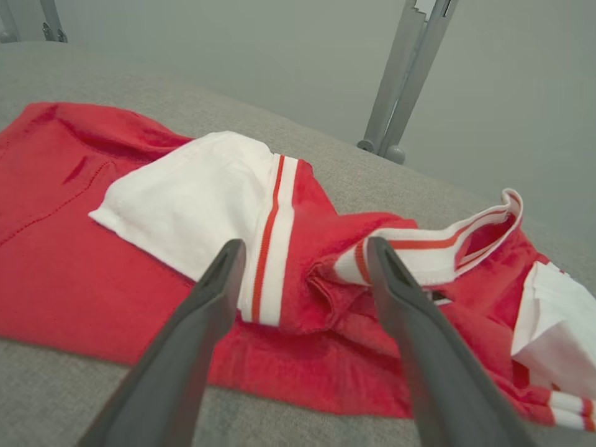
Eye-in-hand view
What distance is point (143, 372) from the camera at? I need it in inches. 2.4in
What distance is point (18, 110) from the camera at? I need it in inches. 10.4in
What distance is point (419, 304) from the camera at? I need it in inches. 3.0in
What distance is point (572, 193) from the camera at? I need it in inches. 20.4in
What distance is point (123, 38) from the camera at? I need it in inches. 30.4in
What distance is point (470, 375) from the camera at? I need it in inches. 2.4in
